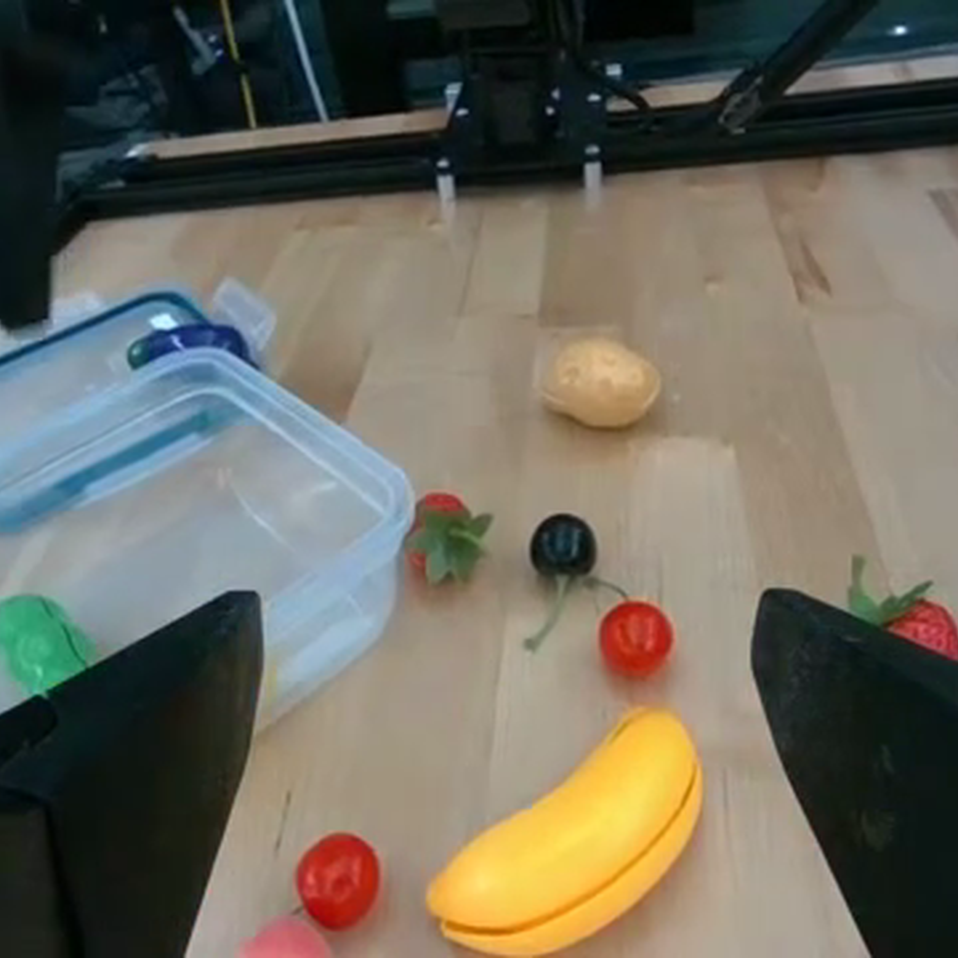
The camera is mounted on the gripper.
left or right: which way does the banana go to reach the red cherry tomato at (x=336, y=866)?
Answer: Left.
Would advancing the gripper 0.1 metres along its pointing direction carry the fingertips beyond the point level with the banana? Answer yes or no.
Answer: Yes.
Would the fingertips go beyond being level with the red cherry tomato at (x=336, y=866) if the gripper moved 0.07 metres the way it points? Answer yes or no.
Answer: No.
